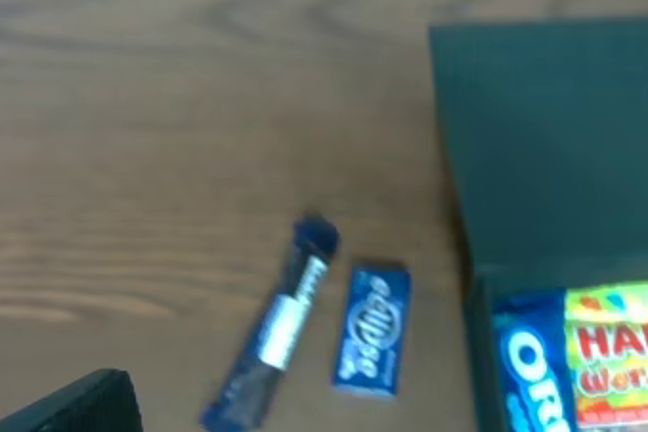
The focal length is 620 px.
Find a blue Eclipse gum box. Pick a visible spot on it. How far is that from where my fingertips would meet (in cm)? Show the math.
Where the fingertips would meet: at (410, 407), depth ~ 9.5 cm
Blue Eclipse gum box: at (377, 310), depth ~ 39.2 cm
Forward = object depth - fingertip depth = 39.2 - 9.5 = 29.7 cm
Right of the fingertips ~ -2.4 cm
Down from the fingertips ~ 4.4 cm
Straight-line distance = sqrt(forward**2 + right**2 + down**2) = sqrt(29.7**2 + (-2.4)**2 + 4.4**2) = 30.1 cm
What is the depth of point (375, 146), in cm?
47.0
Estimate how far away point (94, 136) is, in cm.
46.6
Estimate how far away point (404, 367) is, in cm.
39.9
